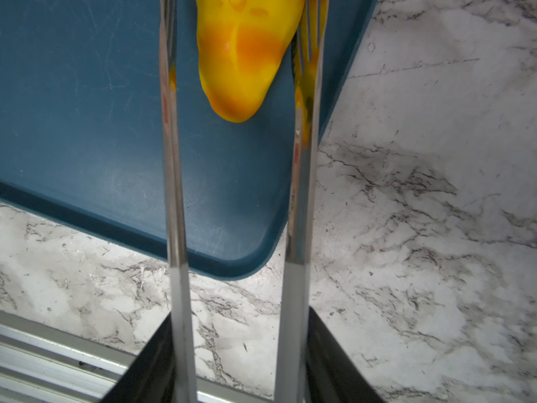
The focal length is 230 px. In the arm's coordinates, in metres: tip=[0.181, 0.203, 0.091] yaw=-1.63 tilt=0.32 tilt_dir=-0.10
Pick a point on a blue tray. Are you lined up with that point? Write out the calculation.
Blue tray: at (44, 121)
Where the gripper would land: (240, 251)
Offset right in the image ~ -0.135 m
Offset up in the image ~ 0.088 m
Image right, in the arm's axes = (cos(yaw), sin(yaw)) = (cos(-1.63), sin(-1.63)) = (-0.059, -0.998)
Image up, in the arm's axes = (-sin(yaw), cos(yaw)) = (0.998, -0.059)
Move = offset right * image right + offset up * image up = -0.135 * (-0.059, -0.998) + 0.088 * (0.998, -0.059) = (0.096, 0.130) m
Goal = tip + move = (0.181, 0.203) + (0.096, 0.130) = (0.277, 0.333) m
Length of the move = sqrt(0.096**2 + 0.130**2) = 0.162 m
Lined up (within 0.02 m)? 0.162 >= 0.02, so no
